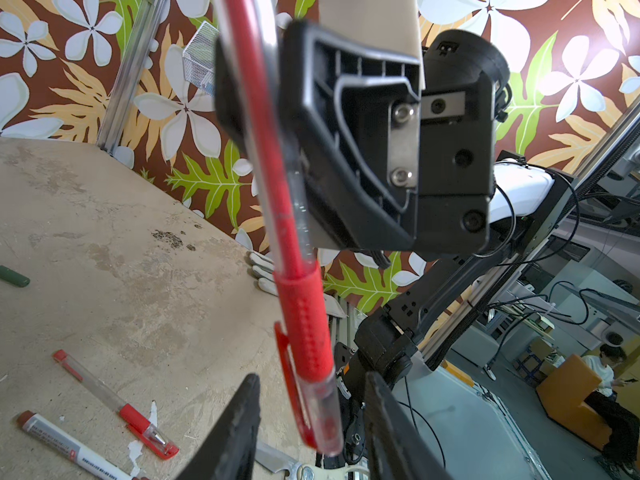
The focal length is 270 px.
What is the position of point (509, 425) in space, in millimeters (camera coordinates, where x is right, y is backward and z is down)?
(489, -716, 450)

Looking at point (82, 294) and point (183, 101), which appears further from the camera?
point (183, 101)

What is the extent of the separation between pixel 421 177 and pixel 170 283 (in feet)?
1.421

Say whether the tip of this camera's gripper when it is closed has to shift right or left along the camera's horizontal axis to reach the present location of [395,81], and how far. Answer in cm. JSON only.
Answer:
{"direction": "right", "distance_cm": 2.5}

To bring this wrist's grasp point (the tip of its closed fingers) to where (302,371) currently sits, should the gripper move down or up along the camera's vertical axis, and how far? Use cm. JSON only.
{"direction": "up", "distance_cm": 1.9}

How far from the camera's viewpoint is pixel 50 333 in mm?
270

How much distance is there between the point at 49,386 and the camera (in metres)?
0.238

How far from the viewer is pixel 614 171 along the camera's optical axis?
58.7cm

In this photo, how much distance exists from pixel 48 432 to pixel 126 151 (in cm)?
71.6

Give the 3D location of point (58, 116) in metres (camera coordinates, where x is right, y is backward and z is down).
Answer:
(-0.577, -0.571, -0.256)

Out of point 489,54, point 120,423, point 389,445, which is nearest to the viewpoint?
point 389,445

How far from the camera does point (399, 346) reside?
39.6 centimetres

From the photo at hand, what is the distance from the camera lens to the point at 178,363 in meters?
0.328

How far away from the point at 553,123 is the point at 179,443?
83.3cm

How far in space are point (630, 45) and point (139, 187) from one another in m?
1.060

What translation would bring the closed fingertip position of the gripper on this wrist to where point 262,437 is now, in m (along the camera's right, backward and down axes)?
(-0.065, -0.222, 0.168)

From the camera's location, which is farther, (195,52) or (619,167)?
(619,167)

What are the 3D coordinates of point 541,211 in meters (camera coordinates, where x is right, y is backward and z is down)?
(0.291, -0.363, -0.035)

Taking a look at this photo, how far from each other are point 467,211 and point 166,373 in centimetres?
34.9

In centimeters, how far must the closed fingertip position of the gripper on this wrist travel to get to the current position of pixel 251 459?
2.6

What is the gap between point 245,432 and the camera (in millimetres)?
69

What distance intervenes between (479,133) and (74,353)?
384mm

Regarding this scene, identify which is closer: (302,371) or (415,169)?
(302,371)

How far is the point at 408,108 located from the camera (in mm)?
92

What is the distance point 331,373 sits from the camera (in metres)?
0.069

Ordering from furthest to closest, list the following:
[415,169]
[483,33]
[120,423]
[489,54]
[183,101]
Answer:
[183,101] > [483,33] > [120,423] > [489,54] > [415,169]

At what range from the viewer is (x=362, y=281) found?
2.427 ft
